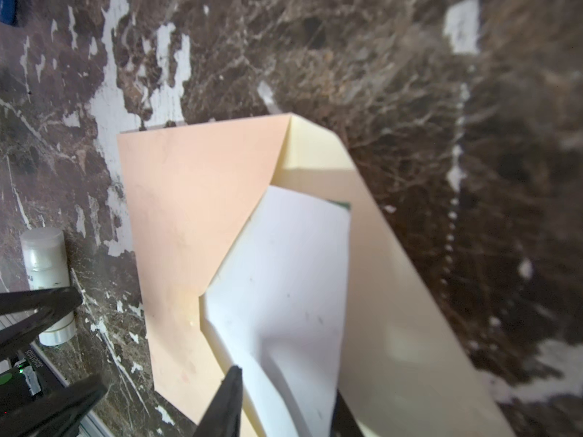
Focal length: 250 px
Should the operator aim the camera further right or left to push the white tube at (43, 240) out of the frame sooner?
right
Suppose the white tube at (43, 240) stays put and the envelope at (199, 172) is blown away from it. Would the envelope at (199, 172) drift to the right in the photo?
yes
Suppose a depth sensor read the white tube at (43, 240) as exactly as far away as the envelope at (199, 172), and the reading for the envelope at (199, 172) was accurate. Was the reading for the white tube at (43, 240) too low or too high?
too low
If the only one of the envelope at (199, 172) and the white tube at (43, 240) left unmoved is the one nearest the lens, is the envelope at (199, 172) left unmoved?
yes
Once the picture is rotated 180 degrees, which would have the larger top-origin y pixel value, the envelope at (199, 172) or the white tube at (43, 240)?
the envelope
